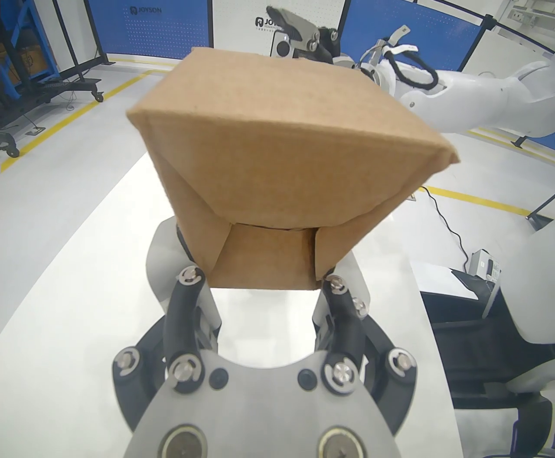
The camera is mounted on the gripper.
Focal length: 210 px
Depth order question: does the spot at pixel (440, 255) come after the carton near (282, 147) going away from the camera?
yep

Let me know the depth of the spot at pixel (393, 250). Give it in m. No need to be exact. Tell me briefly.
Around 0.4 m.

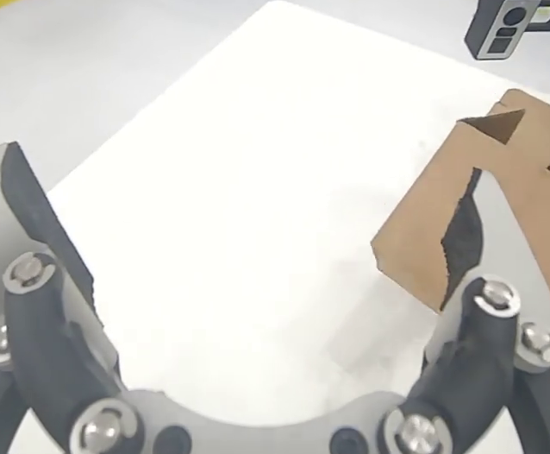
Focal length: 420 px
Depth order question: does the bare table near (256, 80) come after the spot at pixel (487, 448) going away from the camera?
yep

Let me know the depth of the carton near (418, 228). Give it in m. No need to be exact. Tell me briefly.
Around 0.3 m.

